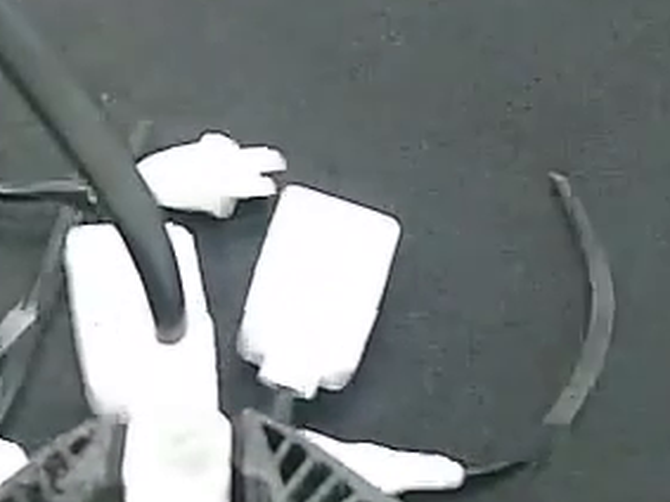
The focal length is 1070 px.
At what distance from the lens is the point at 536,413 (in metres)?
0.30

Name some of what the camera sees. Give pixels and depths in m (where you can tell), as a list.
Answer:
- white outlet block [316,290]: 0.281 m
- white two-prong plug [143,344]

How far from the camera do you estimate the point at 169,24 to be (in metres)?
0.35

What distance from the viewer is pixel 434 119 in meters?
0.35

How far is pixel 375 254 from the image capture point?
0.29 metres

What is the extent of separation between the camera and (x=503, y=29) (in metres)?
0.38

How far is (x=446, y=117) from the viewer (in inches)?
13.82

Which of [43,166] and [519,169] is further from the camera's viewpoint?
[519,169]

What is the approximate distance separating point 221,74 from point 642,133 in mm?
140

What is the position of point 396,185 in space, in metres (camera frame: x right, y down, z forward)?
(0.019, -0.020, 0.331)

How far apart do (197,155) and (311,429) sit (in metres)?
0.08

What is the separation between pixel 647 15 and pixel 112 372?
24.6 cm

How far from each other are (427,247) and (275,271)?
0.188ft

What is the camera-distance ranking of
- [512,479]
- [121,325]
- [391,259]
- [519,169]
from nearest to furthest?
[121,325] < [512,479] < [391,259] < [519,169]

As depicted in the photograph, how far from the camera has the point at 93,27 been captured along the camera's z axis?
34.1 centimetres

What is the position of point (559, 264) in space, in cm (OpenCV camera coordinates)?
(6.7, 0.4, 32.7)

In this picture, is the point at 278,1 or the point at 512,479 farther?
the point at 278,1

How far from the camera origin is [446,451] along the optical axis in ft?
0.93
